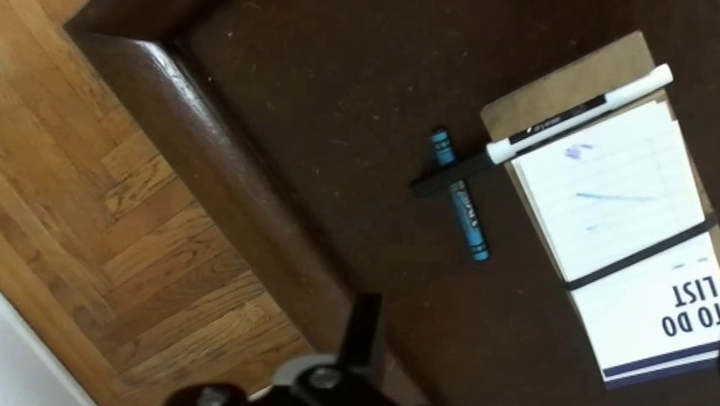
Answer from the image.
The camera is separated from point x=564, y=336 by 34.3 cm.
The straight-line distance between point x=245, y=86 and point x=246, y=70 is 0.9 cm.
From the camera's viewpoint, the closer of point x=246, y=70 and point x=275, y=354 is point x=246, y=70.
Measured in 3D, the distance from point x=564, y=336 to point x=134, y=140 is 104.4 cm.
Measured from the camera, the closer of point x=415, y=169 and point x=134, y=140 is point x=415, y=169.
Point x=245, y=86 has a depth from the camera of 35.1 cm.
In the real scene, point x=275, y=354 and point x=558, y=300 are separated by 104.4 cm, point to point.
